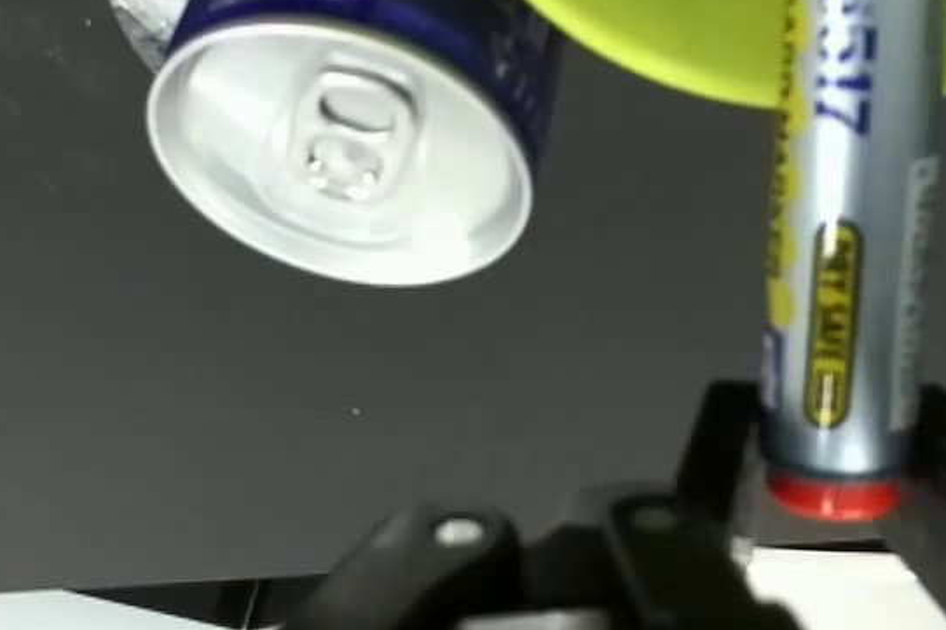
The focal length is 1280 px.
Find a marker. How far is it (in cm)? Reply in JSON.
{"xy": [863, 136], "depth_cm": 13.5}
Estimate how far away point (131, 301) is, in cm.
41.4
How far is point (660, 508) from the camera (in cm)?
12.6
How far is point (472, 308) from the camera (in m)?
0.392
